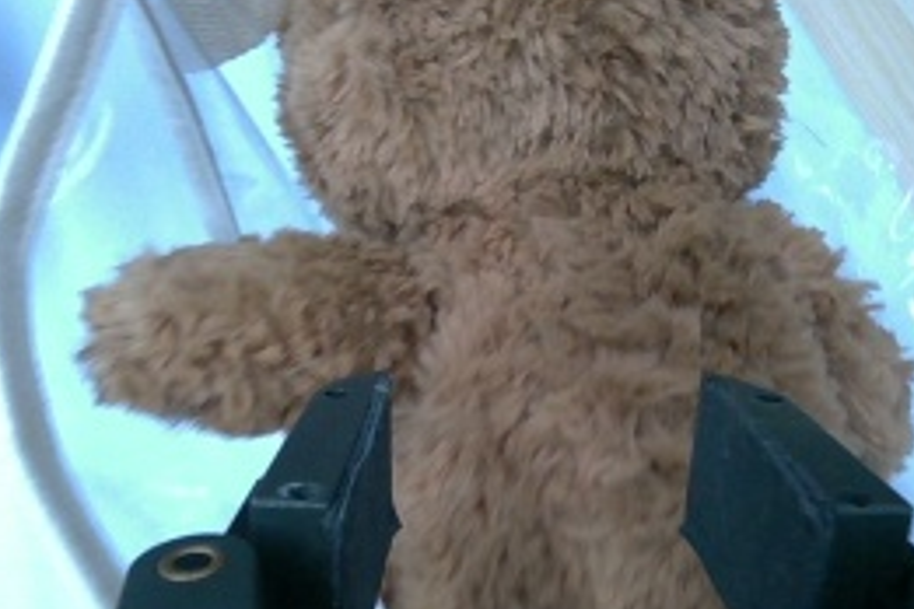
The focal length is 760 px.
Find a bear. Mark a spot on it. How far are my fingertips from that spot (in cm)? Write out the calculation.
Where the fingertips would meet: pixel (529, 418), depth ≈ 11.2 cm
Bear: pixel (551, 218), depth ≈ 15.9 cm
Ahead = object depth − fingertip depth = 15.9 − 11.2 = 4.7 cm
Right of the fingertips ≈ 0.8 cm
Down from the fingertips ≈ -3.9 cm
Total distance = √(ahead² + right² + down²) = √(4.7² + 0.8² + (-3.9)²) = 6.2 cm
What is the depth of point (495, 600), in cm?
14.3
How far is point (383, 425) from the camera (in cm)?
9.5
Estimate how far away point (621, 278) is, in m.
0.151
